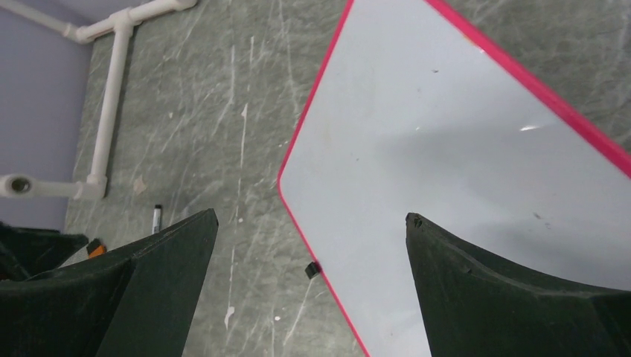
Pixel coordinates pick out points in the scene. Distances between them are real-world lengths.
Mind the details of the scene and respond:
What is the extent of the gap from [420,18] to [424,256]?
0.15 m

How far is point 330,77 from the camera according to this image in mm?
279

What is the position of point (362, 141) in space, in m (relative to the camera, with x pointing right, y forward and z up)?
(0.034, 0.264, 0.029)

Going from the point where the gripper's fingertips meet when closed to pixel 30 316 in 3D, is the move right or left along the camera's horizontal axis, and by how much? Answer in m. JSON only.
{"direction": "left", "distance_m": 0.046}

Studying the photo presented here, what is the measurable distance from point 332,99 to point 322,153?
2.18 inches

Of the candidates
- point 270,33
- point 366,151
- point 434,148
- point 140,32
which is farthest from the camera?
point 140,32

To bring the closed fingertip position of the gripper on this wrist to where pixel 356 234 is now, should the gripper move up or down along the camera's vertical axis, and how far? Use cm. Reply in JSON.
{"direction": "down", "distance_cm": 3.4}

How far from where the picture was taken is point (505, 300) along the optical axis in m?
0.07

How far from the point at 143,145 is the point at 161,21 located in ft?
0.83

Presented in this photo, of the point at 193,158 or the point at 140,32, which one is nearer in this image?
the point at 193,158

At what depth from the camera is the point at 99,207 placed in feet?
2.13

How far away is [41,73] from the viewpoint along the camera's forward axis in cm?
70.1

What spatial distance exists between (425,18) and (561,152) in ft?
0.35

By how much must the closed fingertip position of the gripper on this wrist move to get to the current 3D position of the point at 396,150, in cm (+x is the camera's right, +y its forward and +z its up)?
(6.1, 8.8, 3.8)

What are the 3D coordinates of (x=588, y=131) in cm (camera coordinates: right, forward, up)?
(11.8, 14.1, 2.0)

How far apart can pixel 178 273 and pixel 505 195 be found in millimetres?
168

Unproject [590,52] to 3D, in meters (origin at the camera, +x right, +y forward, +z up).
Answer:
(0.247, 0.293, 0.114)

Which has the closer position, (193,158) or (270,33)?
(270,33)

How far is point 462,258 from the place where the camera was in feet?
0.29

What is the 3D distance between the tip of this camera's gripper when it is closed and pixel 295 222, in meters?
0.24

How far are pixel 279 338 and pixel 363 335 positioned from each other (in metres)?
0.14

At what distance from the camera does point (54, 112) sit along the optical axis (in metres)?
0.72

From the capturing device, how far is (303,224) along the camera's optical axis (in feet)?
1.23

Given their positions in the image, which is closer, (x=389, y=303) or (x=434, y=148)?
(x=434, y=148)

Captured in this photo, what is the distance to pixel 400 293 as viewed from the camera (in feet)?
0.88

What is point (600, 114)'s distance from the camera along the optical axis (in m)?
0.28

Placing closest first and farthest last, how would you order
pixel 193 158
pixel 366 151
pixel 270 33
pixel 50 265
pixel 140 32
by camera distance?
pixel 366 151 → pixel 50 265 → pixel 270 33 → pixel 193 158 → pixel 140 32
